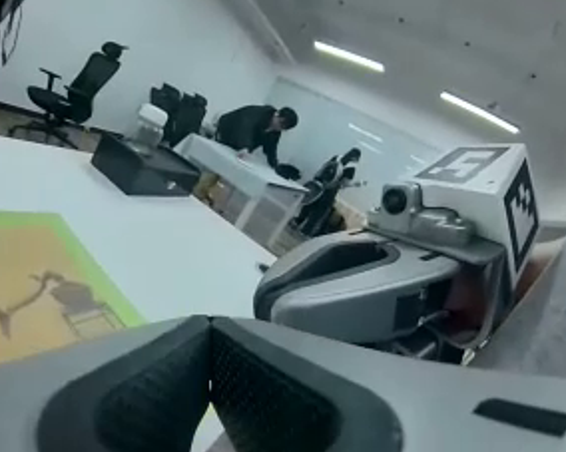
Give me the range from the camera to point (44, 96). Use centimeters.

Looks like 193.9 centimeters.

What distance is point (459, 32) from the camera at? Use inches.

Around 146.3 inches.

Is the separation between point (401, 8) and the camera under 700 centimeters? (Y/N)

Y

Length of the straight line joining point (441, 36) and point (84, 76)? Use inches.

197.4 inches

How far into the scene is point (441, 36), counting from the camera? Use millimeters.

Maybe 4030 millimeters.

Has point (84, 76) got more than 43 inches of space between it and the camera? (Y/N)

Y

